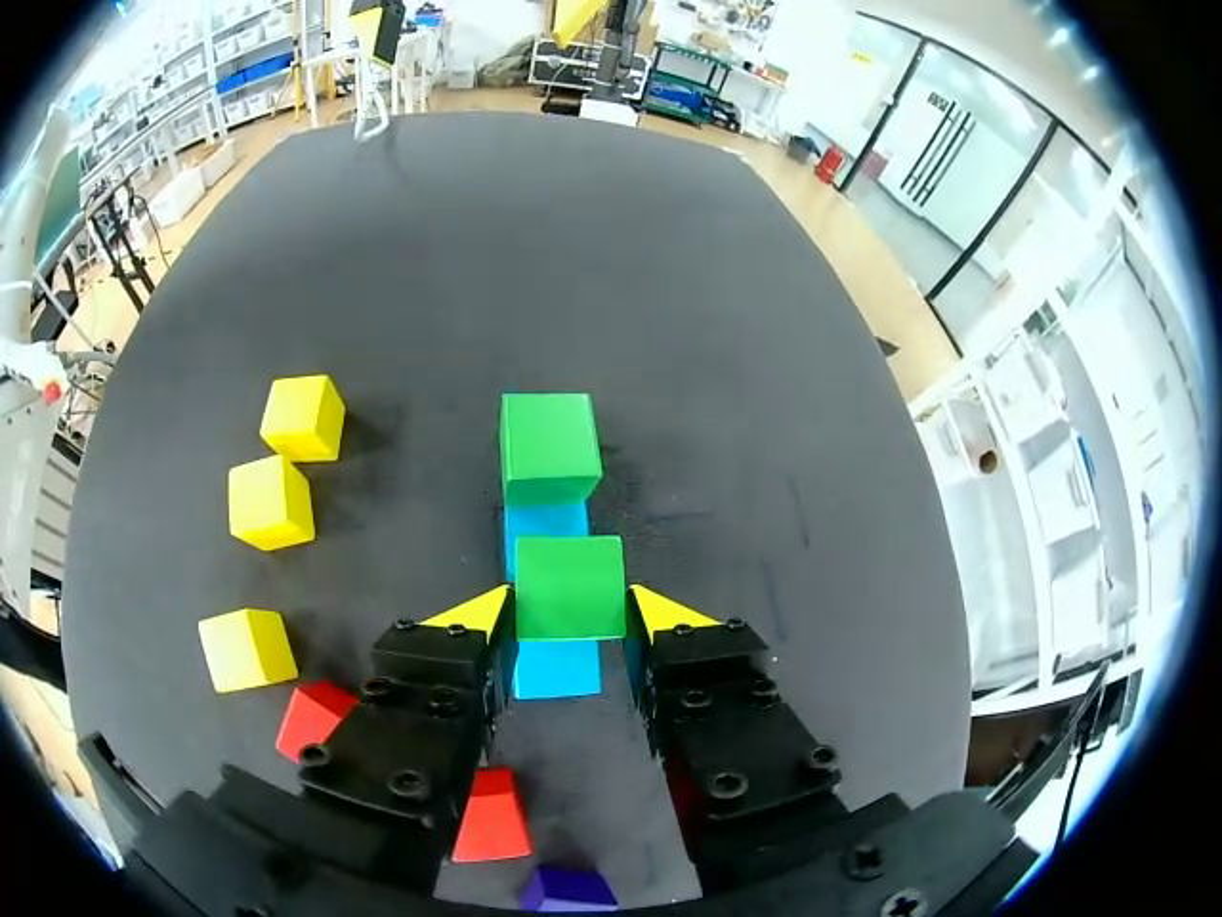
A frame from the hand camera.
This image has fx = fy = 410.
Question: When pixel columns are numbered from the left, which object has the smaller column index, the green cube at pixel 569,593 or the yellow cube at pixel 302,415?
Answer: The yellow cube

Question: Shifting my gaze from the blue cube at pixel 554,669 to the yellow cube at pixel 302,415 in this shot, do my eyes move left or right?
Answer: Left

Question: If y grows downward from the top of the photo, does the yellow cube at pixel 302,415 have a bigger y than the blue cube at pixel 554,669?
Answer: No

